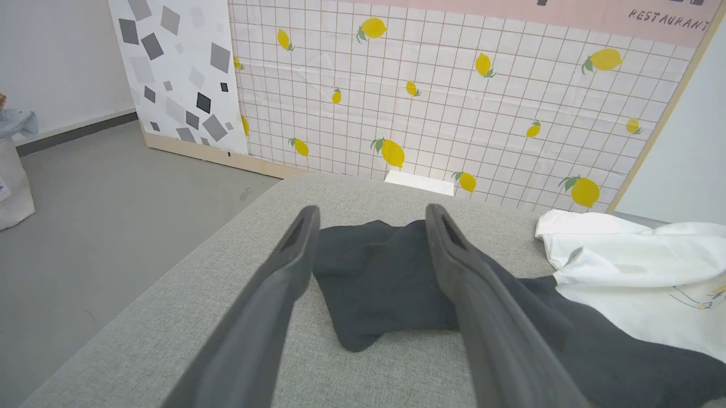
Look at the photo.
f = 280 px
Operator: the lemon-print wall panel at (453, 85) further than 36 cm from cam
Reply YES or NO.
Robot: YES.
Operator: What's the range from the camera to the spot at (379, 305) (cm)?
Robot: 22.3 cm.
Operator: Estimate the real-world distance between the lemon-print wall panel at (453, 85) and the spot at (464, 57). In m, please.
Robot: 0.077 m.
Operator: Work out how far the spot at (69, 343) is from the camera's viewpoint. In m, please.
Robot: 0.552 m.
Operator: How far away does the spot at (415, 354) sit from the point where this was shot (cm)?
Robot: 20.7 cm.
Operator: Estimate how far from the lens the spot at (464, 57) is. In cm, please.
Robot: 75.4 cm.
